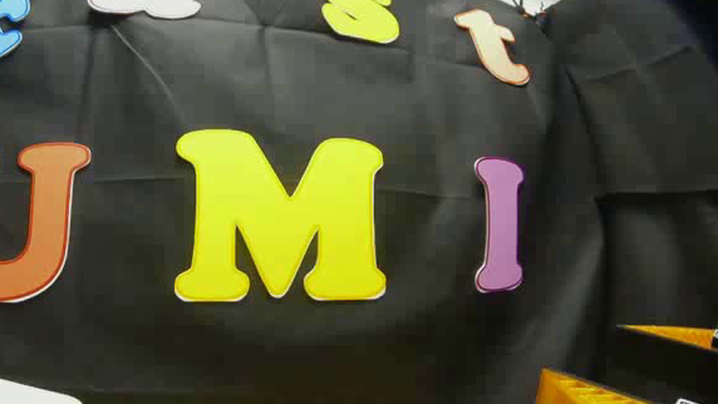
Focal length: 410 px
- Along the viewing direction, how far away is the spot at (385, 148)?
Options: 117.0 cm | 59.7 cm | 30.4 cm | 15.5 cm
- 59.7 cm
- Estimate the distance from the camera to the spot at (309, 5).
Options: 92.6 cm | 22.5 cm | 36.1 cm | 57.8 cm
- 57.8 cm
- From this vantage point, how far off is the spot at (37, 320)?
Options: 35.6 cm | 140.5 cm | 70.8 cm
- 35.6 cm
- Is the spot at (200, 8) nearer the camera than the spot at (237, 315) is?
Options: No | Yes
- No
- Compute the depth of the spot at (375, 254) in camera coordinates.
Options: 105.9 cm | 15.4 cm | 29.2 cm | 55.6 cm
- 55.6 cm
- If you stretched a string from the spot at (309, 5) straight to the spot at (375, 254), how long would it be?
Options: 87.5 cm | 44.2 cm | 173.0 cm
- 44.2 cm
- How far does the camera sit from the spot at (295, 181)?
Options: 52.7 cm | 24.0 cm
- 52.7 cm
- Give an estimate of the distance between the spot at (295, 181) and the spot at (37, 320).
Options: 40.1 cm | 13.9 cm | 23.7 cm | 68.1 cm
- 40.1 cm
